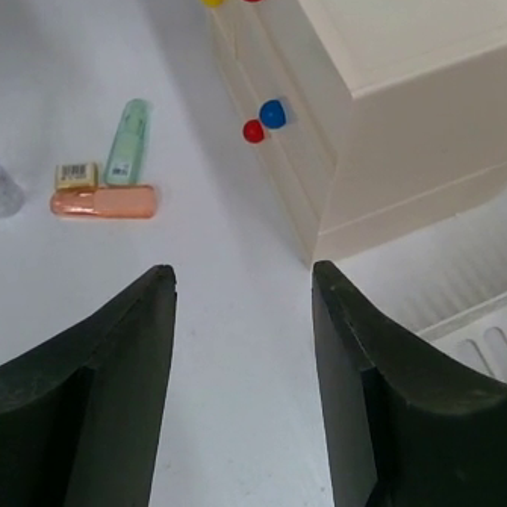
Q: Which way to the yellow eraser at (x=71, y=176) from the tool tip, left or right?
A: left
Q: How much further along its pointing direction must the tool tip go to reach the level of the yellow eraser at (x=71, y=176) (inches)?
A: 9.8
